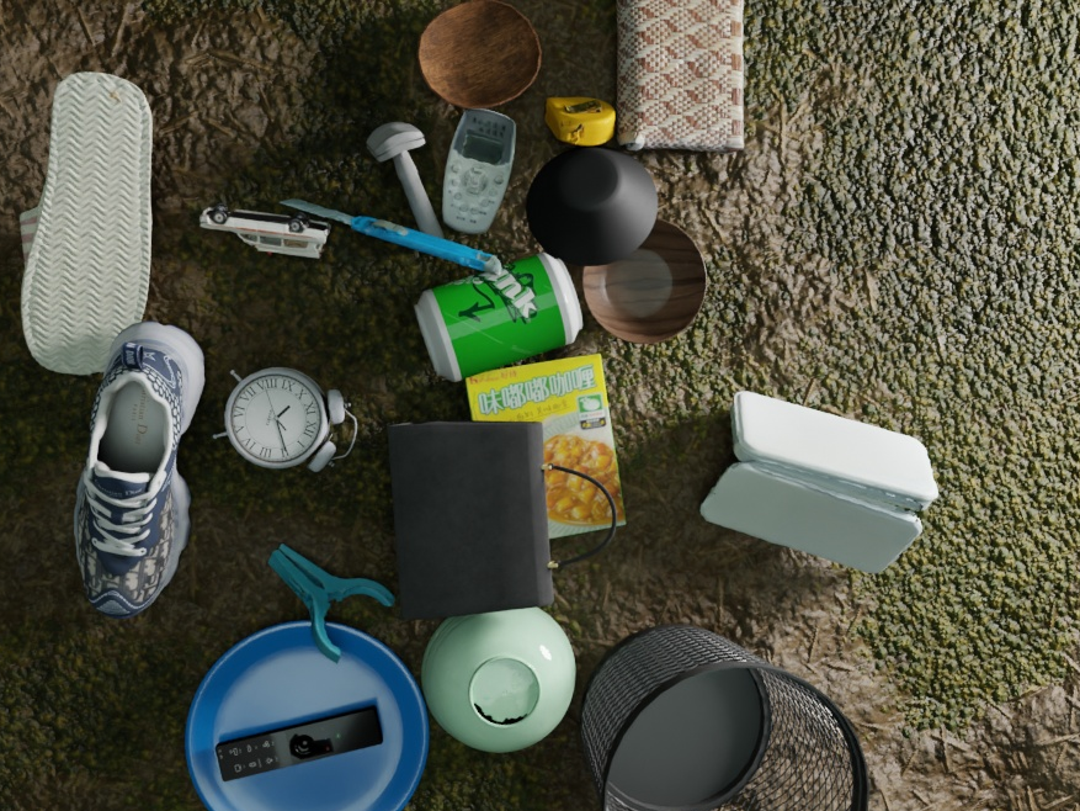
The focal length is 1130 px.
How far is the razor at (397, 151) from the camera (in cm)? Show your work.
Edge pixels: (375, 129), (442, 236)
Physical span parallel to the image plane: about 11.6 cm
Span in the image = sqrt((442 - 375)^2 + (236 - 129)^2) = 126 px
Distance = focal length * physical span / span in the image = 1130 * 11.6 / 126 = 104.0 cm
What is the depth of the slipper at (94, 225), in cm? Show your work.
Edge pixels: (92, 72), (83, 376)
Physical span parallel to the image plane: about 26.8 cm
Span in the image = sqrt((92 - 83)^2 + (376 - 72)^2) = 304 px
Distance = focal length * physical span / span in the image = 1130 * 26.8 / 304 = 99.6 cm
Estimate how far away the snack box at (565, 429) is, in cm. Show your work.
Edge pixels: (533, 362), (559, 537)
Physical span parallel to the image plane: about 16.9 cm
Span in the image = sqrt((559 - 533)^2 + (537 - 362)^2) = 177 px
Distance = focal length * physical span / span in the image = 1130 * 16.9 / 177 = 107.9 cm
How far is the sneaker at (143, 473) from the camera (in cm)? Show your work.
Edge pixels: (150, 321), (122, 618)
Physical span parallel to the image plane: about 25.7 cm
Span in the image = sqrt((150 - 122)^2 + (618 - 321)^2) = 298 px
Distance = focal length * physical span / span in the image = 1130 * 25.7 / 298 = 97.5 cm
